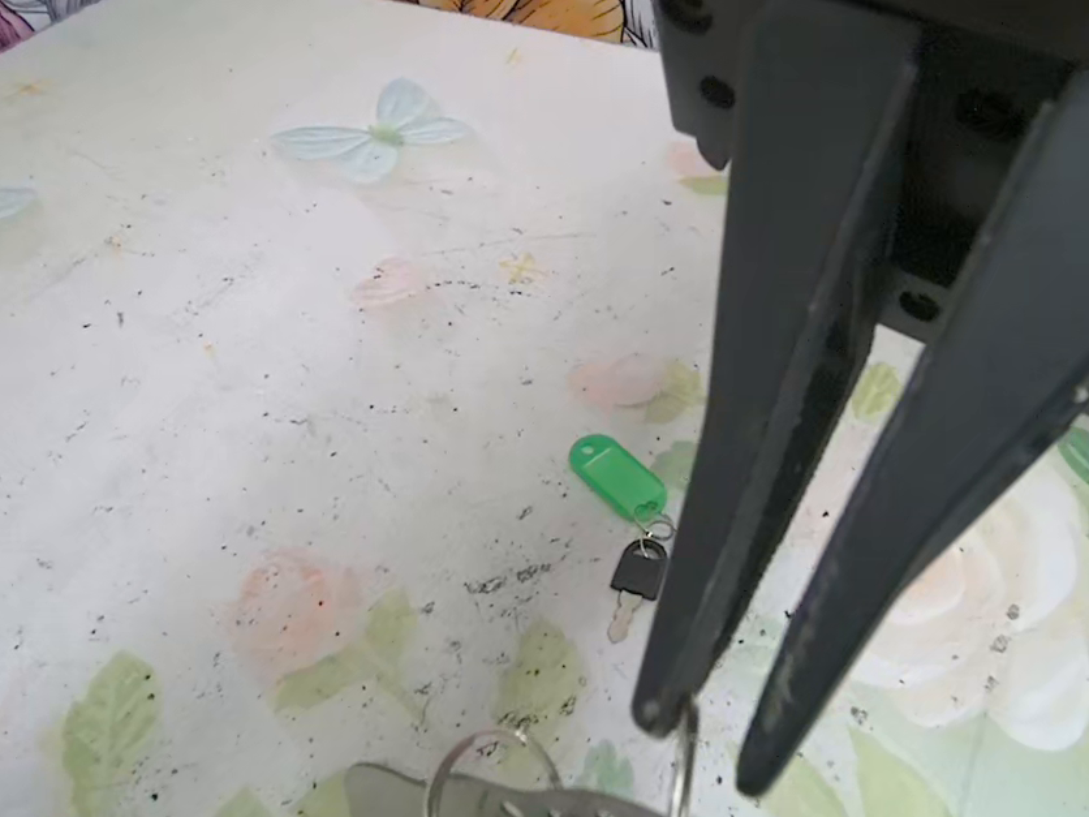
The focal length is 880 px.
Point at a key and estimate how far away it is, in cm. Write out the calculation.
Location: (638, 560)
Endpoints: (619, 642), (650, 536)
Size in the image = √((650 − 619)² + (642 − 536)²) = 110 px
Real size ≈ 4.1 cm
Depth = focal length × real size ÷ size in the image = 880 × 4.1 ÷ 110 = 32.8 cm
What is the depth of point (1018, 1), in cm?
9.5
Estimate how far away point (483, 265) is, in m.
0.461
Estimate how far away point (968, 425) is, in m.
0.091
